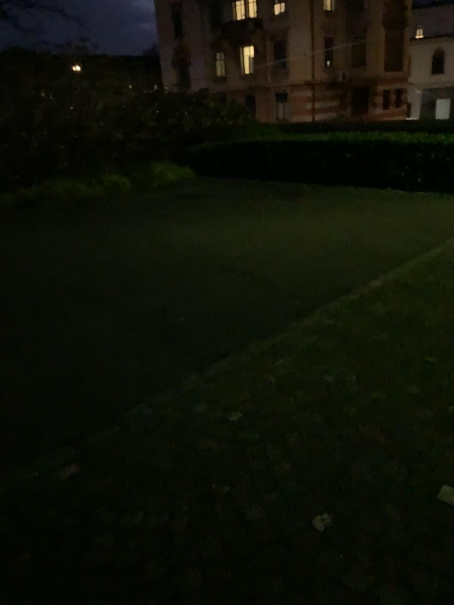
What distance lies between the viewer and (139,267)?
4.81m

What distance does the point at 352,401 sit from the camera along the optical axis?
2.49 metres

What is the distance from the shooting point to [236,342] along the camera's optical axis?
320 cm

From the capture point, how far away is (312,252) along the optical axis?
4.93 m

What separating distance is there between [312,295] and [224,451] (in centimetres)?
195

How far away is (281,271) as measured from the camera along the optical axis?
447 centimetres

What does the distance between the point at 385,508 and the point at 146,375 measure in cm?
150

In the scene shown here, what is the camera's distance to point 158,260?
4.98 m

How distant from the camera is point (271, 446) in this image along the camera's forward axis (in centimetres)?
221

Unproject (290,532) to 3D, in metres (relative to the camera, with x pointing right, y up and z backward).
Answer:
(0.23, -0.82, -1.76)

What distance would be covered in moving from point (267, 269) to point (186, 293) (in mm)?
841

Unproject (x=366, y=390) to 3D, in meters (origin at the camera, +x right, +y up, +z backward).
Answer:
(0.72, -0.48, -2.58)

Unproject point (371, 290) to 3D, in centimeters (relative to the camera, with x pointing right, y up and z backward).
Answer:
(112, 4, -391)

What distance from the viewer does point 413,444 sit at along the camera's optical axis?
2166 millimetres

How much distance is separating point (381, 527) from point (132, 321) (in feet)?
7.58

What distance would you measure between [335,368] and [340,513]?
3.51ft

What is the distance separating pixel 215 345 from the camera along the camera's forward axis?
10.5ft
